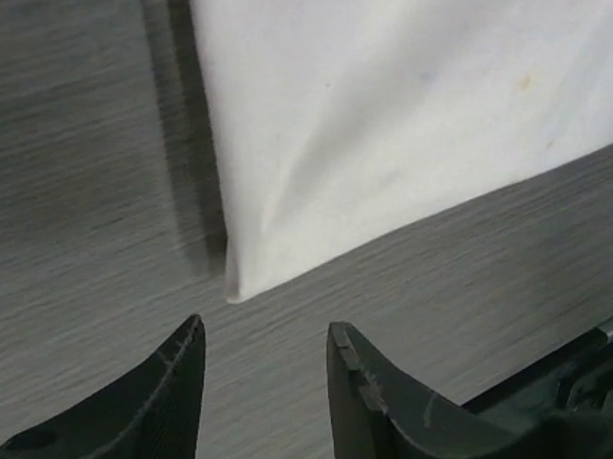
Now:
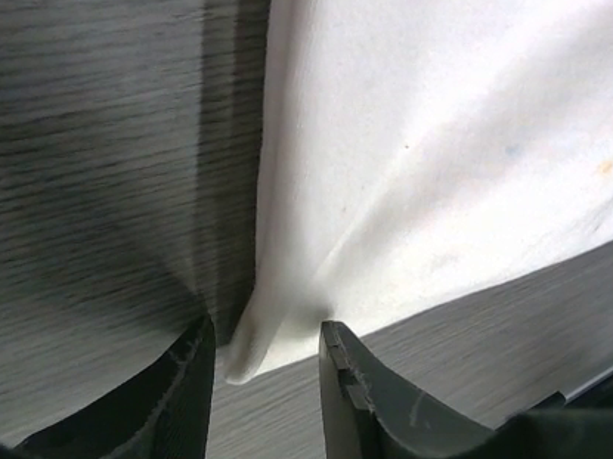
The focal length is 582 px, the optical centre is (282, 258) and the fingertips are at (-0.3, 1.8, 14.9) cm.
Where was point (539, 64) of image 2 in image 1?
[434, 2]
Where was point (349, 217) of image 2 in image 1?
[289, 148]
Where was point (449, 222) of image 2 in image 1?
[384, 144]
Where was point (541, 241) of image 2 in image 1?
[483, 156]
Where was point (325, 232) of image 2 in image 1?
[273, 160]
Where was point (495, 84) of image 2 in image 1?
[396, 24]
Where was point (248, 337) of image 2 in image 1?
[235, 263]
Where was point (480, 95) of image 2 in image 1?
[384, 34]
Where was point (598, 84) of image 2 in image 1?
[495, 11]
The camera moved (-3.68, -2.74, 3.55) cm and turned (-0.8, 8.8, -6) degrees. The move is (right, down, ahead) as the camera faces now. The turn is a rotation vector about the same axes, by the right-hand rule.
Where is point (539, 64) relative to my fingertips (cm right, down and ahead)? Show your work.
Match in image 1: (434, 2)
Lens distortion: small
Corrected for the turn = (434, 2) rotated by (0.8, -8.8, 6) degrees = (368, 13)
Shift in x = 368 - 539 = -171 px
Pixels from centre = 368 - 282 = 86 px
Depth = (focal length * move right - pixels from centre * move ahead) / shift = (582 * (-3.68) - 86 * 3.55) / (-171) = (-2141.76 - 305.3) / (-171) = -2447.06 / (-171) = 14.3 cm
Right of the camera = (x - centre x) * depth / focal length = (539 - 282) * 14.3 / 582 = 6.3 cm
Down from the camera = (y - centre y) * depth / focal length = (64 - 258) * 14.3 / 582 = -4.8 cm
Offset = (right, down, depth) - fingertips = (6.3, -4.8, 14.3) - (-0.3, 1.8, 14.9) = (6.6, -6.6, -0.6) cm
Is that point where the fingertips would close? no
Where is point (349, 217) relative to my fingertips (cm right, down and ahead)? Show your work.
Match in image 1: (289, 148)
Lens distortion: small
Corrected for the turn = (289, 148) rotated by (0.8, -8.8, 6) degrees = (211, 135)
Shift in x = 211 - 349 = -138 px
Pixels from centre = 211 - 282 = -71 px
Depth = (focal length * move right - pixels from centre * move ahead) / shift = (582 * (-3.68) - (-71) * 3.55) / (-138) = (-2141.76 - (-252.05)) / (-138) = -1889.71 / (-138) = 13.7 cm
Right of the camera = (x - centre x) * depth / focal length = (349 - 282) * 13.7 / 582 = 1.6 cm
Down from the camera = (y - centre y) * depth / focal length = (217 - 258) * 13.7 / 582 = -1.0 cm
Offset = (right, down, depth) - fingertips = (1.6, -1.0, 13.7) - (-0.3, 1.8, 14.9) = (1.9, -2.8, -1.2) cm
Is that point where the fingertips would close? no
